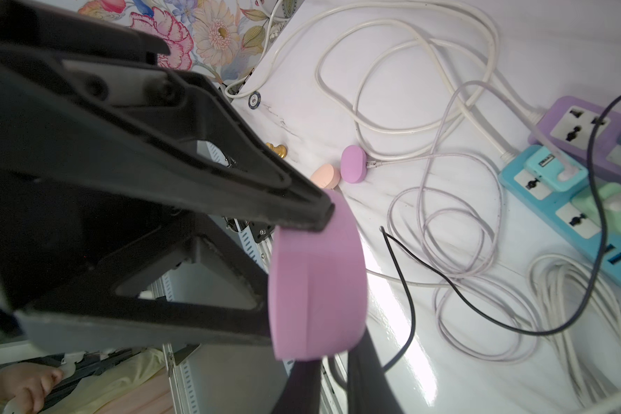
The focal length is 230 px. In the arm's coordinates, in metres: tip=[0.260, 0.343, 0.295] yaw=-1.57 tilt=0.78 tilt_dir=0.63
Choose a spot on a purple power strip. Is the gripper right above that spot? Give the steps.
Purple power strip: at (565, 123)
Going straight down, the gripper lands at: (427, 260)
Error right in the picture: about 0.147 m
Error up in the picture: about 0.143 m
Picture right, in the arm's axes = (cos(yaw), sin(yaw)) = (cos(-1.57), sin(-1.57)) = (0.001, -1.000)
Picture up, in the arm's axes = (-sin(yaw), cos(yaw)) = (1.000, 0.001)
Move = error right * picture right + error up * picture up = 0.147 * (0.001, -1.000) + 0.143 * (1.000, 0.001) = (0.143, -0.147) m
Target = tip + move = (0.260, 0.343) + (0.143, -0.147) = (0.403, 0.196) m
Distance to move = sqrt(0.143^2 + (-0.147)^2) = 0.205 m
Lined up (within 0.02 m)? 0.205 >= 0.02, so no
